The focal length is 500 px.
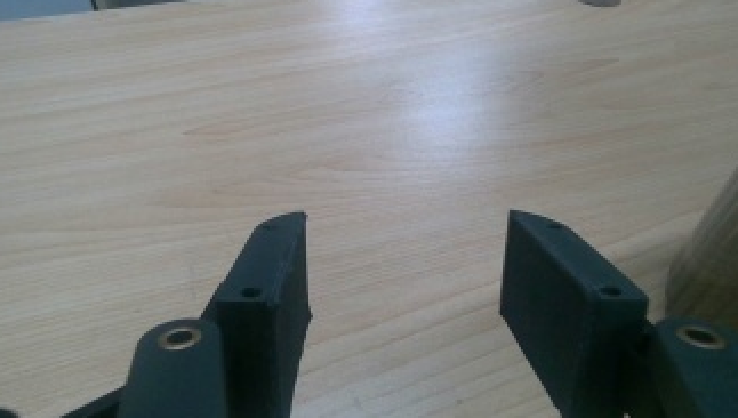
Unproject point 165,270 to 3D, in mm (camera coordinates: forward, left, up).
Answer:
(230, 96, -29)

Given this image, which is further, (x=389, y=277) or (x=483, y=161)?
(x=483, y=161)

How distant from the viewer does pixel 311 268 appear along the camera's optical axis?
237mm

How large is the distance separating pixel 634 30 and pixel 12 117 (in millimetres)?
474

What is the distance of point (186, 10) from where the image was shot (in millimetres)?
406

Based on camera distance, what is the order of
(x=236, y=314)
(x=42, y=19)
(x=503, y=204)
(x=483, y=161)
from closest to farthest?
(x=236, y=314) → (x=503, y=204) → (x=483, y=161) → (x=42, y=19)

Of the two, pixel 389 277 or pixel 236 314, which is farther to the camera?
pixel 389 277

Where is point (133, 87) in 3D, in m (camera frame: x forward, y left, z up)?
(0.327, 0.157, 0.081)

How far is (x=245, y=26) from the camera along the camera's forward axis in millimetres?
394

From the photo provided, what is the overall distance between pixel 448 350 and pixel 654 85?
281 mm

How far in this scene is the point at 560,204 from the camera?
0.278 m

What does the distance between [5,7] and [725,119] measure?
59.49 inches

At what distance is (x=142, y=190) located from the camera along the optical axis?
0.264 m

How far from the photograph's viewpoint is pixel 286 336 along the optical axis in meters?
0.080

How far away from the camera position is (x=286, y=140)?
0.301 metres

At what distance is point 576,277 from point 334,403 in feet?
0.459

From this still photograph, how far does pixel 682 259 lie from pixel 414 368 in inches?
5.36

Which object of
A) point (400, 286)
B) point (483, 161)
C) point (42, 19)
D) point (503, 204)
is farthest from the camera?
point (42, 19)

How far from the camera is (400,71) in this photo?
1.185 ft

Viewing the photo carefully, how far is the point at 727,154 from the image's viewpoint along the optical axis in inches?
12.56

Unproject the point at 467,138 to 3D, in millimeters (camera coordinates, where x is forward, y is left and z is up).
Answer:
(313, -61, 44)

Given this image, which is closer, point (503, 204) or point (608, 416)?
point (608, 416)

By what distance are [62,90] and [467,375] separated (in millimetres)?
306
